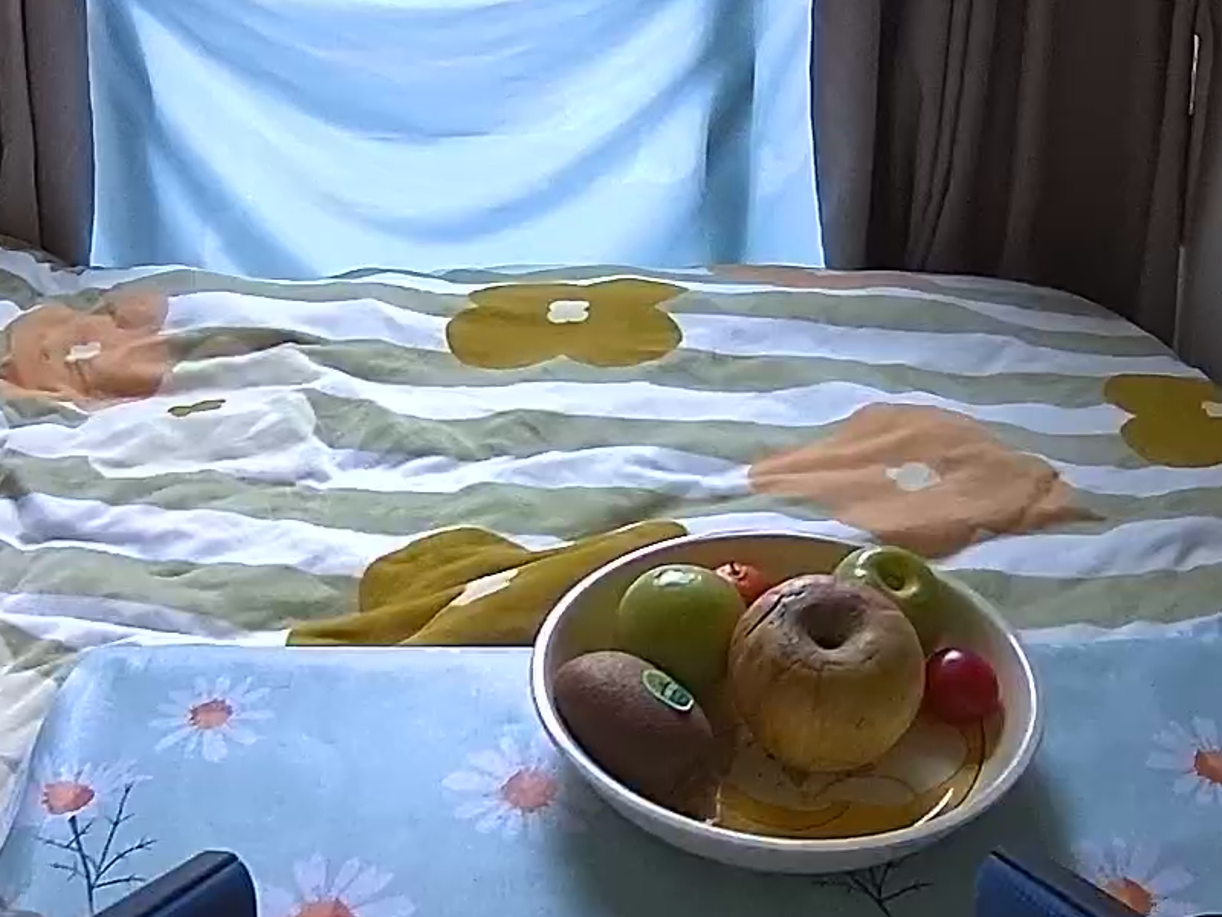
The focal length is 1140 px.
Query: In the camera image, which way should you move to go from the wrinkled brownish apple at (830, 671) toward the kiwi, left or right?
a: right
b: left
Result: b
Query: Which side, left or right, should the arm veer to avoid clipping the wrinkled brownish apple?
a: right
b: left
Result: b
